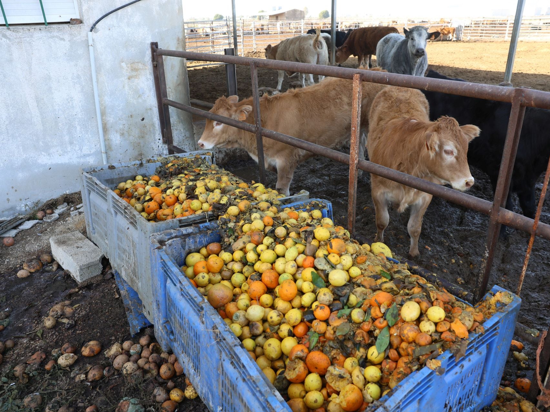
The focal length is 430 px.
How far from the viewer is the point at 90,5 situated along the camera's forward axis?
4.52 metres

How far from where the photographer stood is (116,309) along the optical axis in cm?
315

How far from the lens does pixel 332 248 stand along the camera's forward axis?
2244mm

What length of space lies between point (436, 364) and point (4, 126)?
181 inches

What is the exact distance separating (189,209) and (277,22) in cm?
2804

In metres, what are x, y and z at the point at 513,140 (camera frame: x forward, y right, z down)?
(1.93, 1.07, -0.30)

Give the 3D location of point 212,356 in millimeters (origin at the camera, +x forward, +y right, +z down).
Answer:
(1856, -271, 649)

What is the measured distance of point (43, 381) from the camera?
8.24 ft

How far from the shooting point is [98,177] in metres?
3.59

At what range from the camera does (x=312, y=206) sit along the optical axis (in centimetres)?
286

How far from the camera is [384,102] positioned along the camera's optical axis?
173 inches

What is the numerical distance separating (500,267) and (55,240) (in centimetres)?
390

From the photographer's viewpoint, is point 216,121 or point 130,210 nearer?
point 130,210

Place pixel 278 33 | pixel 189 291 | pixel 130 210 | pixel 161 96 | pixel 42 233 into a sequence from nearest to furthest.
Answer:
pixel 189 291 < pixel 130 210 < pixel 42 233 < pixel 161 96 < pixel 278 33

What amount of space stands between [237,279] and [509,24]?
98.8ft

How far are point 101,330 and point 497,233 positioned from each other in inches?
99.8

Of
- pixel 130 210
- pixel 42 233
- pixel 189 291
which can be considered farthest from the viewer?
pixel 42 233

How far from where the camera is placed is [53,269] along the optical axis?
3708mm

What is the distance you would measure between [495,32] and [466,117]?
26.5 m

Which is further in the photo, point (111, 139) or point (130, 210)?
point (111, 139)

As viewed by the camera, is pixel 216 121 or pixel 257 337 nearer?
pixel 257 337

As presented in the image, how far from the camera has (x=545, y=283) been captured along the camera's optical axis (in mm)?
3419

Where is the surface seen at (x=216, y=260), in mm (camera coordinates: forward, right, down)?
(2399, -326, 303)
